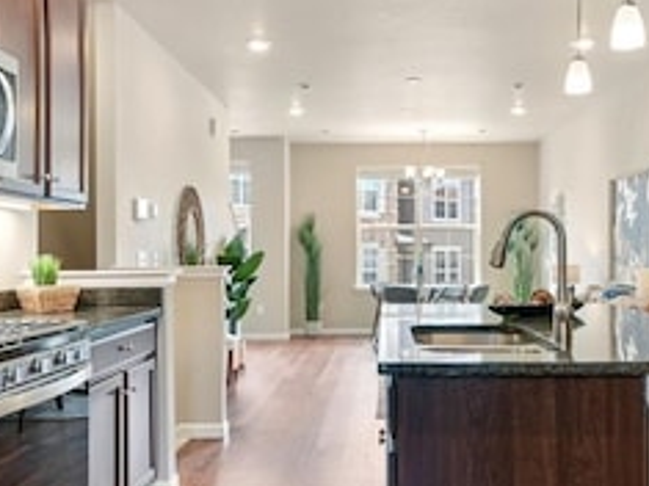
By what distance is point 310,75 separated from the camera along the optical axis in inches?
276

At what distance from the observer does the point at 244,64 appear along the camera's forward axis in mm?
6544

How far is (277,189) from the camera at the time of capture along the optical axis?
11091mm

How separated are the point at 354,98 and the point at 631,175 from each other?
9.12 ft

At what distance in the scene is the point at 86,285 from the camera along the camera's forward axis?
157 inches

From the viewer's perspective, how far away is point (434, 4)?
195 inches

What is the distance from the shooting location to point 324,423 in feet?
18.4

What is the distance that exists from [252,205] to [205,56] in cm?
491

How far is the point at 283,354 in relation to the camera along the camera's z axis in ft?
31.2

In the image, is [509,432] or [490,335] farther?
[490,335]

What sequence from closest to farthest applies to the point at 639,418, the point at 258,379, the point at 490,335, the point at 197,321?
the point at 639,418 → the point at 490,335 → the point at 197,321 → the point at 258,379

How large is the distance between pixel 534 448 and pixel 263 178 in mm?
9392

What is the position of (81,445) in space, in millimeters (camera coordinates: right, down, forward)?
(-841, 714, 2839)

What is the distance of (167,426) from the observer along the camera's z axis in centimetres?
399

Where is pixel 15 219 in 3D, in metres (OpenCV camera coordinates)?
(-1.43, -0.11, 3.82)

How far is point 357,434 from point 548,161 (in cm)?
675

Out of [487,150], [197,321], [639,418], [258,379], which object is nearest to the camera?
[639,418]

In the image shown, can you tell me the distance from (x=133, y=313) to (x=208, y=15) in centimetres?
233

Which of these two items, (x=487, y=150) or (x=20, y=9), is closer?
(x=20, y=9)

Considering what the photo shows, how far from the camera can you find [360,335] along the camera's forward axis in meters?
11.3

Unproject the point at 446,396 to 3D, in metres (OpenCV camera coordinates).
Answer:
(0.30, 0.37, 1.91)

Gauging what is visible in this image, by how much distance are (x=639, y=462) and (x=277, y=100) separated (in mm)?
6688

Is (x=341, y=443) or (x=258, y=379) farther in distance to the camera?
(x=258, y=379)
